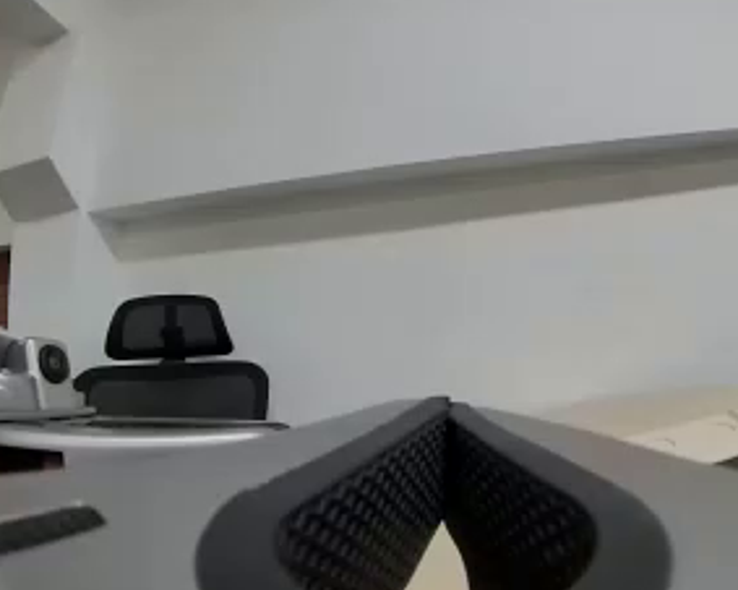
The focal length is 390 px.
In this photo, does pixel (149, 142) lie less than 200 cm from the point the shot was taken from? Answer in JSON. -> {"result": true}
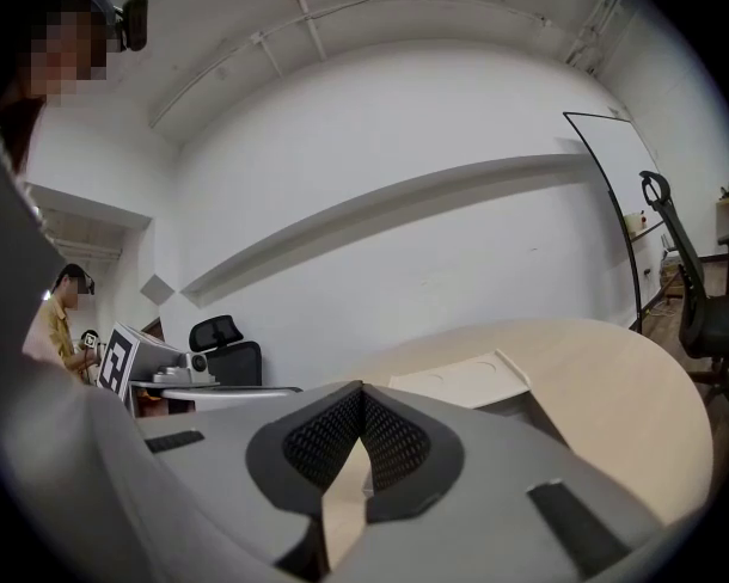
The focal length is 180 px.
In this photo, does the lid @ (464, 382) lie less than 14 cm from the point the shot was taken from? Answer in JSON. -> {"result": false}
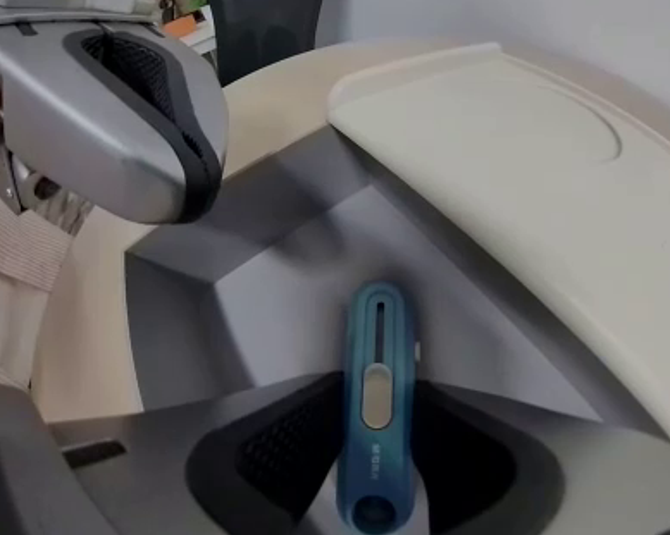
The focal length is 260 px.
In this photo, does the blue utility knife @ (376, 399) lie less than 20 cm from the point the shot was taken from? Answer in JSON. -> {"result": true}
